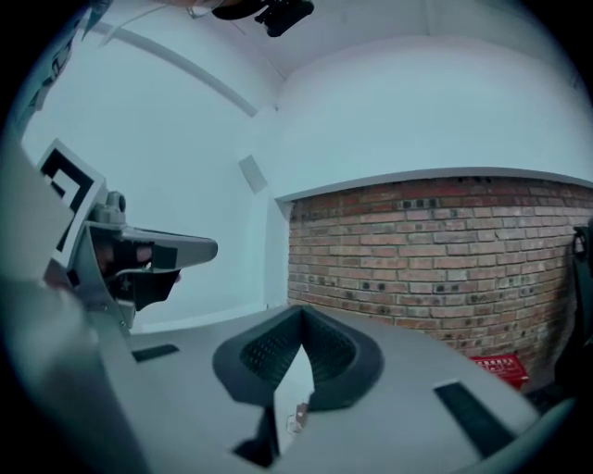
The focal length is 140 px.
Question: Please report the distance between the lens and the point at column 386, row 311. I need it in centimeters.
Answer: 58.0

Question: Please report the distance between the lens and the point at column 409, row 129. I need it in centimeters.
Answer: 47.5

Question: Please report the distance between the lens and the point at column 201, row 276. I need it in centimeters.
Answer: 62.3

